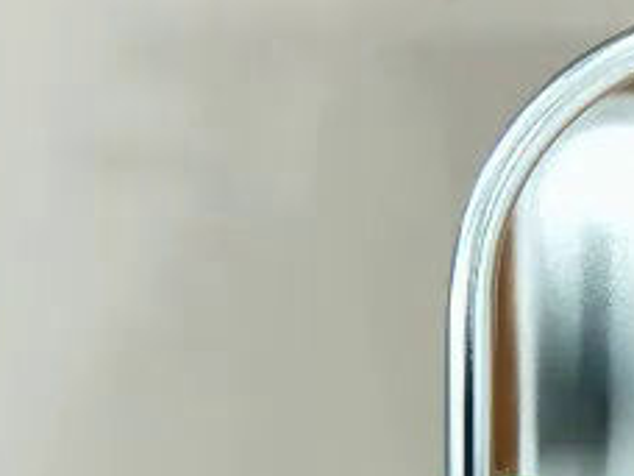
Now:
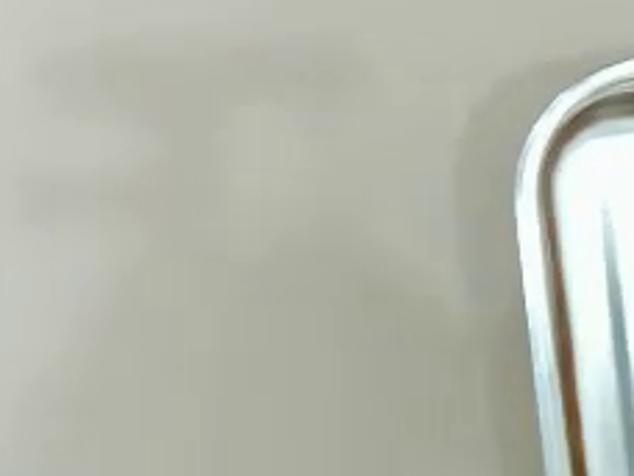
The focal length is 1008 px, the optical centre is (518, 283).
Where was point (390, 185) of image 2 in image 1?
[134, 253]
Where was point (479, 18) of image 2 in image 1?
[184, 106]
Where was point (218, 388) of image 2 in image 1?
[34, 427]
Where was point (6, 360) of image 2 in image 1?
out of view
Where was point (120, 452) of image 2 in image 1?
out of view
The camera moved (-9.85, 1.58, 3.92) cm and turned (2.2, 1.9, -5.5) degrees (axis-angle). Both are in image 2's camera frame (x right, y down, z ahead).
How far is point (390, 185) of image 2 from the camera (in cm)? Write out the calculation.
Match in image 1: (134, 253)
Lens distortion: too large to triangulate
Depth by eye ≈ 26.6 cm
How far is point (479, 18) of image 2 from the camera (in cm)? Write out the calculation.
Match in image 1: (184, 106)
Lens distortion: too large to triangulate
Depth by eye ≈ 25.9 cm
